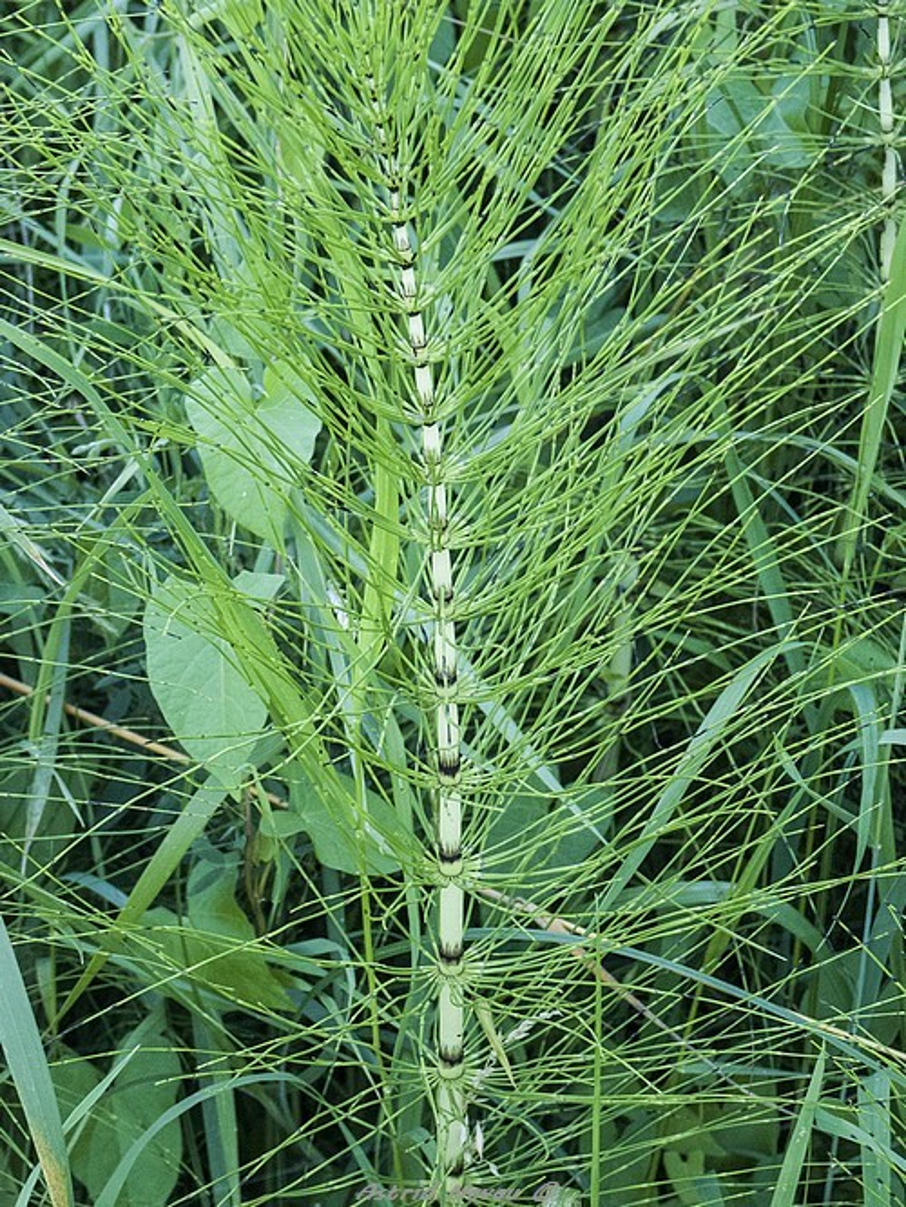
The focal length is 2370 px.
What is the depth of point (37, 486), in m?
1.367
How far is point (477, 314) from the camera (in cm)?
101.9
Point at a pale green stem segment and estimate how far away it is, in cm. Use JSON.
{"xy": [441, 675], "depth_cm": 103.9}
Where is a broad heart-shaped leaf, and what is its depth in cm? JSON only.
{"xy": [200, 680], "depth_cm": 108.5}
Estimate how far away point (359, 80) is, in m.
0.950
